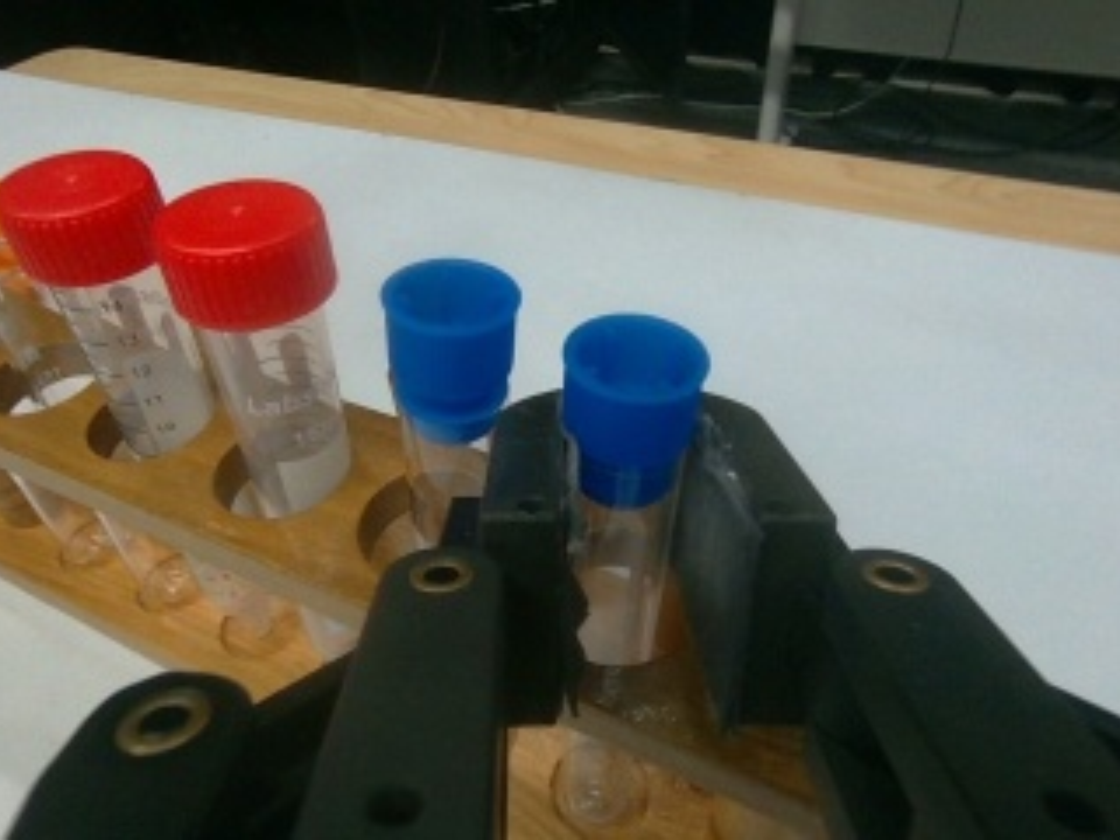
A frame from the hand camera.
Numbering the items starting from the image's left edge, which gets number 1, the blue cap @ 449,299 or the red cap @ 78,201? the red cap
If a text caption were centered exactly between the red cap @ 78,201 and the blue cap @ 449,299, on which side of the caption would the red cap @ 78,201 be: left or right? left
